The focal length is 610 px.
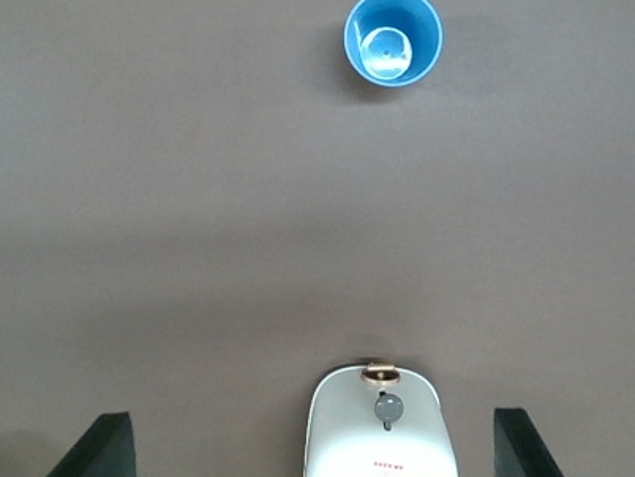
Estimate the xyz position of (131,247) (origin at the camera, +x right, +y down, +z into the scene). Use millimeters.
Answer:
(-195, 8, 658)

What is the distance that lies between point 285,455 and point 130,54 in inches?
18.02

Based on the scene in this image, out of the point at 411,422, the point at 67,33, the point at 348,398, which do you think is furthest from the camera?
the point at 67,33

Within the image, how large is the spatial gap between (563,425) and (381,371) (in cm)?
21.9

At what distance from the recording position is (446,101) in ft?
2.006

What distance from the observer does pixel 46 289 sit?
0.672m

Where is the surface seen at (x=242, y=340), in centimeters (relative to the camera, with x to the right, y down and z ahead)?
(-7.9, 10.8, 66.8)

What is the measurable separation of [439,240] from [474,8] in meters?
0.240

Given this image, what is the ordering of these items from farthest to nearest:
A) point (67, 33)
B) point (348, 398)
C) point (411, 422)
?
point (67, 33)
point (348, 398)
point (411, 422)

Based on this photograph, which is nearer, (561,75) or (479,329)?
(561,75)

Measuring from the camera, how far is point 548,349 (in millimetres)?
649

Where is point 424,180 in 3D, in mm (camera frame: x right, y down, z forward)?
(111, -60, 626)

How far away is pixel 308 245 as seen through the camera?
64.6cm

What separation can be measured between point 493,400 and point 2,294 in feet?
1.772

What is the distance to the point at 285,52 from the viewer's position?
2.012ft

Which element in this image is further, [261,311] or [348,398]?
[261,311]

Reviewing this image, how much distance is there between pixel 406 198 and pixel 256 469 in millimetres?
342

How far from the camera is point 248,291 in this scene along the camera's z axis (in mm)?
659

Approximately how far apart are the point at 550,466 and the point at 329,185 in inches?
20.66

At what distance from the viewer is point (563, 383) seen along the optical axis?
0.655 m

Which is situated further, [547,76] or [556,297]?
[556,297]

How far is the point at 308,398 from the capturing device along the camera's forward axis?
67.5 centimetres

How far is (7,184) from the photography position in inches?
25.78
